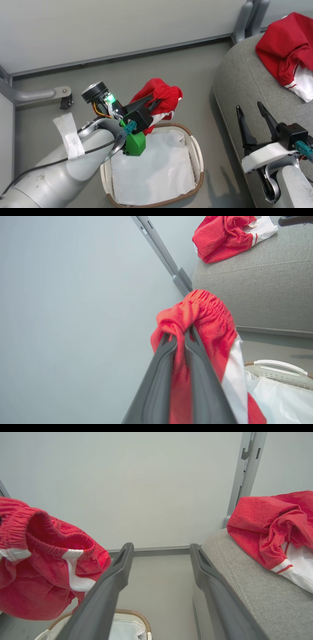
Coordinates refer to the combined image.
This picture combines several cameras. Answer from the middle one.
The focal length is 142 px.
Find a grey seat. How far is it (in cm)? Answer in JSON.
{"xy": [281, 283], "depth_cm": 32.5}
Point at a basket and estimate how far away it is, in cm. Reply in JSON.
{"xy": [281, 364], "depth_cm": 32.9}
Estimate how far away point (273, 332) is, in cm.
47.0
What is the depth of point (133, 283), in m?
0.566
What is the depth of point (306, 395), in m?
0.322
